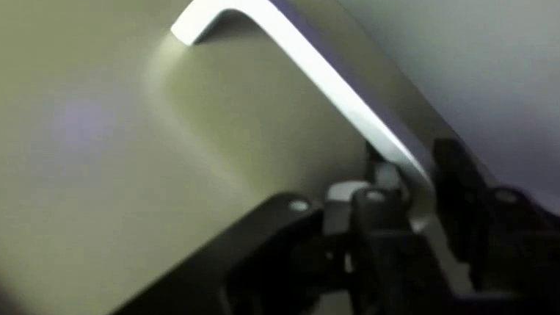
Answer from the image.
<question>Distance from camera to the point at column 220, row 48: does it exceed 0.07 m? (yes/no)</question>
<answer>yes</answer>
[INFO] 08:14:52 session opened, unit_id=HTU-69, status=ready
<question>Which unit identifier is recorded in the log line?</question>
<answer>The recorded unit identifier is HTU-69.</answer>
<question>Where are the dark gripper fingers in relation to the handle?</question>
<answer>The dark gripper fingers are next to the lower end of the handle.</answer>
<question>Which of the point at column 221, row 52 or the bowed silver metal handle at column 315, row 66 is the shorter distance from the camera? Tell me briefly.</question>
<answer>The bowed silver metal handle at column 315, row 66, I think.</answer>
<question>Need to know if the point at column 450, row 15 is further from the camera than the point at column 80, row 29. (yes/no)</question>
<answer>yes</answer>
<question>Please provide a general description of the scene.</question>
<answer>The photograph is a blurry close-up of a silver handle on a smooth, tan or beige surface. Black gripper parts with small, pale round fasteners reach in from the bottom of the view. A pale grey area is visible in the upper right corner.</answer>
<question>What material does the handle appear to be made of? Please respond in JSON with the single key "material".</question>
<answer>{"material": "metal"}</answer>
